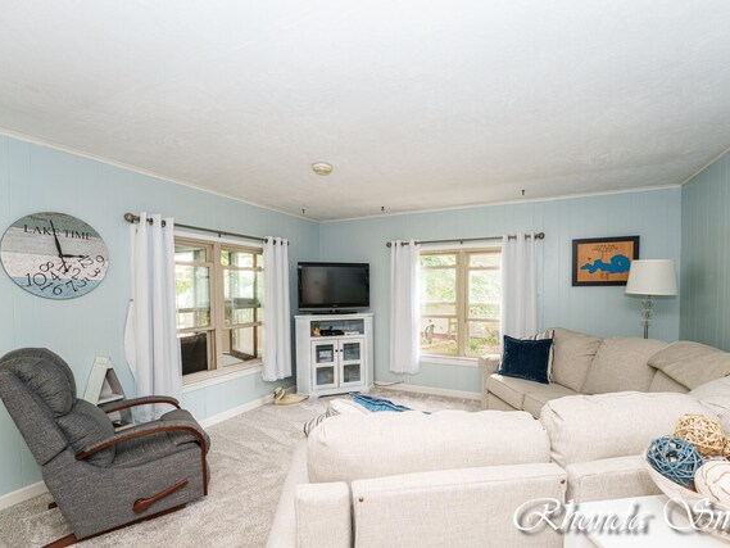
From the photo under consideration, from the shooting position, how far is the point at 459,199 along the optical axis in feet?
13.2

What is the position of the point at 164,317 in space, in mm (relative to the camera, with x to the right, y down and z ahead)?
(-1761, 386, 3183)

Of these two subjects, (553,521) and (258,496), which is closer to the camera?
(553,521)

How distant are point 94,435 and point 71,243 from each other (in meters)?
1.44

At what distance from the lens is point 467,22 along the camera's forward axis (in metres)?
1.29

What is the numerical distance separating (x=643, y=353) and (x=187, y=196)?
14.0ft

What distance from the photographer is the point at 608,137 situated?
7.51 ft

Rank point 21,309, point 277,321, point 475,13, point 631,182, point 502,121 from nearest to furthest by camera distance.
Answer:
point 475,13
point 502,121
point 21,309
point 631,182
point 277,321

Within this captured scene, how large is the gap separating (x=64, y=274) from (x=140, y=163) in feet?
3.33

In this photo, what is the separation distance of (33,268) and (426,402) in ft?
12.6

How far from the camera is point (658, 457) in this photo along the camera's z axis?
93 cm

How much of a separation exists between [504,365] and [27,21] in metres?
3.84

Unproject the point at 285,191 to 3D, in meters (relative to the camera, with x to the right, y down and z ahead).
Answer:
(-0.82, -0.86, 3.69)

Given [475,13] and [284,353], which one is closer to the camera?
[475,13]

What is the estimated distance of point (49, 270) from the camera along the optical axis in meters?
2.56

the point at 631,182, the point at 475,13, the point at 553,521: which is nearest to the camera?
the point at 553,521

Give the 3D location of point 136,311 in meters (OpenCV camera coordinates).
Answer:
(-1.91, 0.31, 3.03)

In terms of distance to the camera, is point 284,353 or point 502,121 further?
point 284,353

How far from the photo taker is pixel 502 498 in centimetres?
103

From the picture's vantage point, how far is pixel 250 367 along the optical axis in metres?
4.16

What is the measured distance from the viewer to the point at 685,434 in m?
0.98

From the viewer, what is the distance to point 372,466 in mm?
1090

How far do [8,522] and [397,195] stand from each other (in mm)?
3820
